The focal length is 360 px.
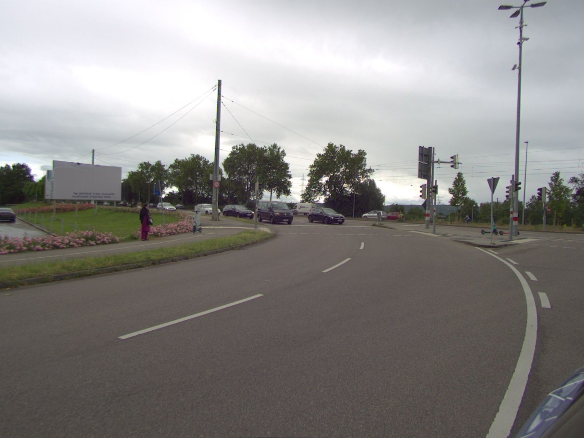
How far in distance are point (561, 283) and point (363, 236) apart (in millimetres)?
12869

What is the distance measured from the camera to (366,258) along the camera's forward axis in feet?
39.1

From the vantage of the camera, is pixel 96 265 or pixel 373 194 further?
pixel 373 194

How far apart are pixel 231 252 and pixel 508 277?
840 centimetres

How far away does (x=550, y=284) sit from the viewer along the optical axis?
8229 millimetres

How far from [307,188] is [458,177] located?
29.8 m

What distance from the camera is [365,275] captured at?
896 cm

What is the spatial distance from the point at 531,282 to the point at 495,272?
139 cm

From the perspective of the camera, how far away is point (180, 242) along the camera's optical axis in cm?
1477

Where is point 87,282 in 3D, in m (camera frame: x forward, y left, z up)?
(7.77, 4.54, -1.35)

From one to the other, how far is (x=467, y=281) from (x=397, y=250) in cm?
583

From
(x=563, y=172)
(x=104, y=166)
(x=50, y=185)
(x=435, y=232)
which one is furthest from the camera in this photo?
(x=563, y=172)

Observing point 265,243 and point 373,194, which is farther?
point 373,194

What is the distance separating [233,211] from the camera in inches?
1527

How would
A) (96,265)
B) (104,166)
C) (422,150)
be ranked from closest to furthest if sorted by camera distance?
(96,265) → (422,150) → (104,166)

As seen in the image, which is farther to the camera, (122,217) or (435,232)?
(122,217)

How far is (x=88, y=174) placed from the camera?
46689mm

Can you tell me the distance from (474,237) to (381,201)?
49741 millimetres

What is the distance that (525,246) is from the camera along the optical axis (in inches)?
666

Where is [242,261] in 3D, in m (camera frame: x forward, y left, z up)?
(11.09, 1.52, -1.26)

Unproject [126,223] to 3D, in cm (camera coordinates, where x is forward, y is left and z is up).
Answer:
(3309, 1552, -39)

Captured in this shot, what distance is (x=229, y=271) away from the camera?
9292mm

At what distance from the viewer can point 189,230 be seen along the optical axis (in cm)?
2131
